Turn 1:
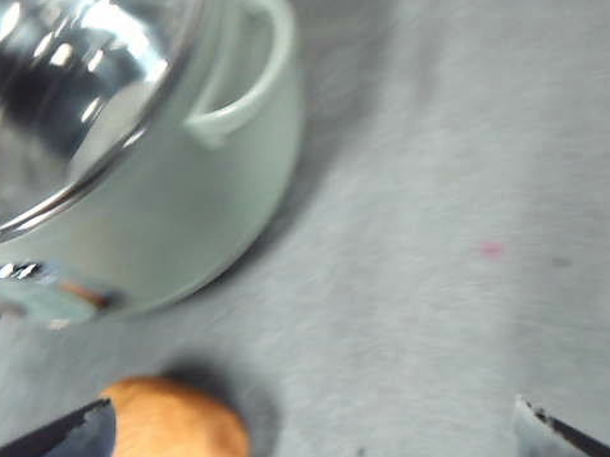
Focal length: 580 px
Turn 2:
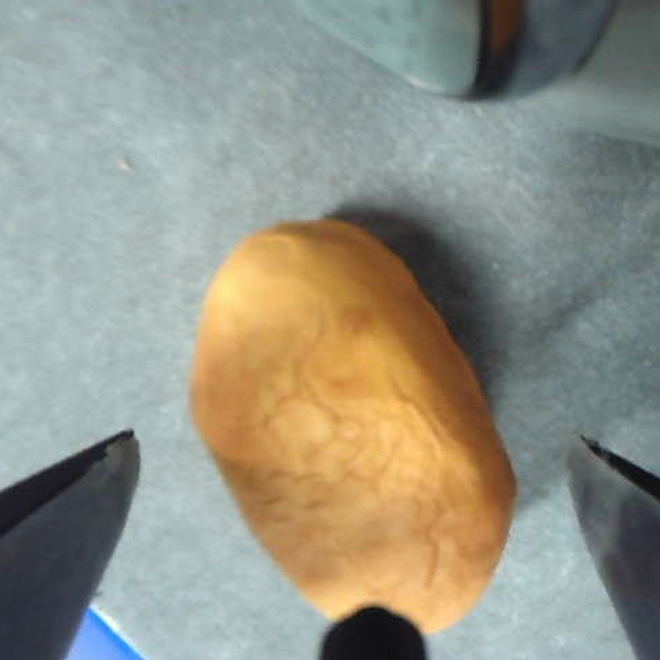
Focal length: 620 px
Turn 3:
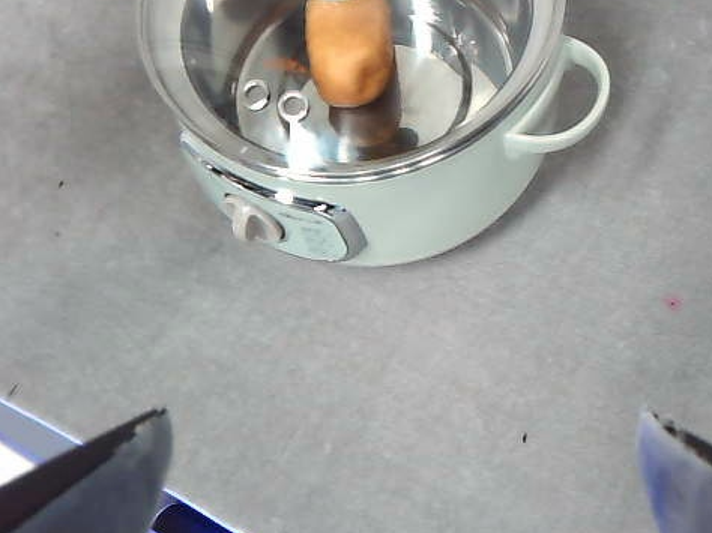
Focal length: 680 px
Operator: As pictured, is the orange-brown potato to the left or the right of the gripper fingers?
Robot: left
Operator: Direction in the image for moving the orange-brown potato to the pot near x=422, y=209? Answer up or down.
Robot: down
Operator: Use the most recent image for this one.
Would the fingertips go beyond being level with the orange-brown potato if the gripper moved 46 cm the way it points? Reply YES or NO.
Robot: YES
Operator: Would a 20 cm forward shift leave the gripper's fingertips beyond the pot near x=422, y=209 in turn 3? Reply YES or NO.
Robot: NO
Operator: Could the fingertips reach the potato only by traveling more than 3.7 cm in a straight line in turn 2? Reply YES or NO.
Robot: NO
